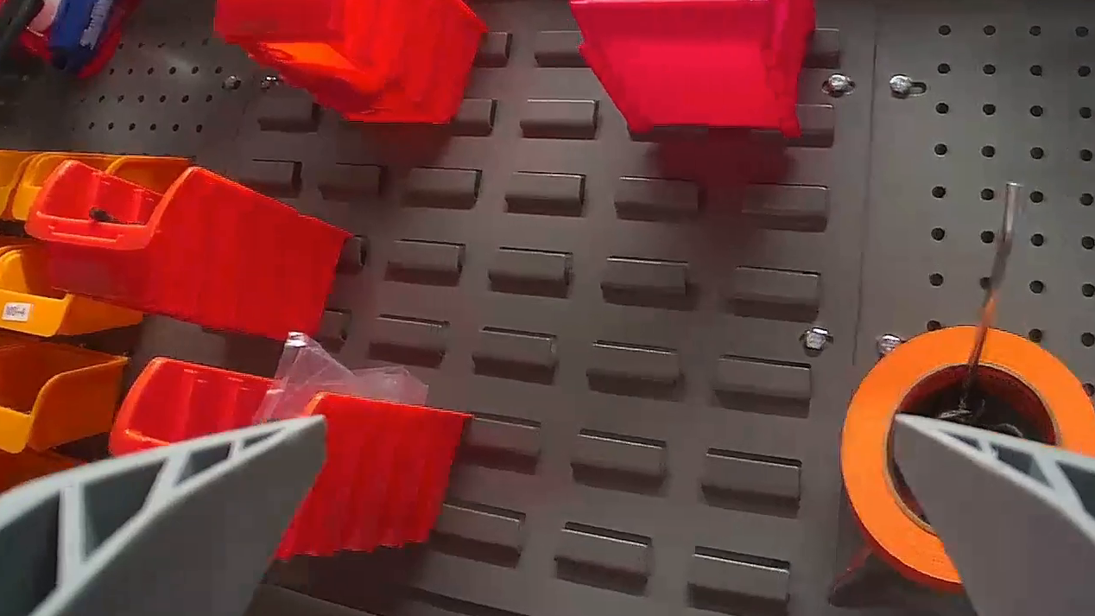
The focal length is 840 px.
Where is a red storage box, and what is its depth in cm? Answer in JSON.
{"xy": [215, 255], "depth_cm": 44.2}
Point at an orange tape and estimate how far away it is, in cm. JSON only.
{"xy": [929, 362], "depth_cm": 38.7}
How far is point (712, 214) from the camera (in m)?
0.487
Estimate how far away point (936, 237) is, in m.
0.446
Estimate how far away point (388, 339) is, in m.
0.523
